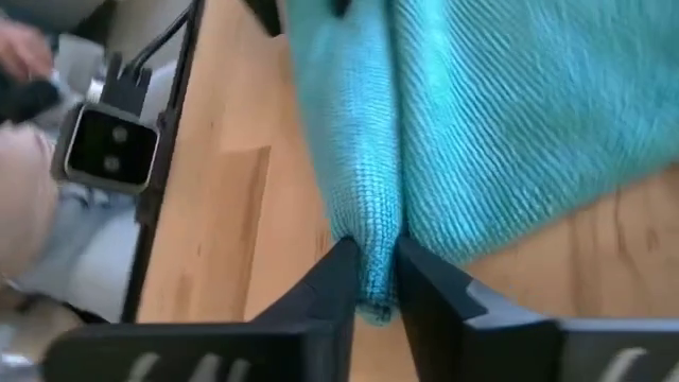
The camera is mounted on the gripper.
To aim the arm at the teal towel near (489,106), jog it 35 mm to the right and 44 mm up.
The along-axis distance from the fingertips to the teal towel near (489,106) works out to 12 mm.
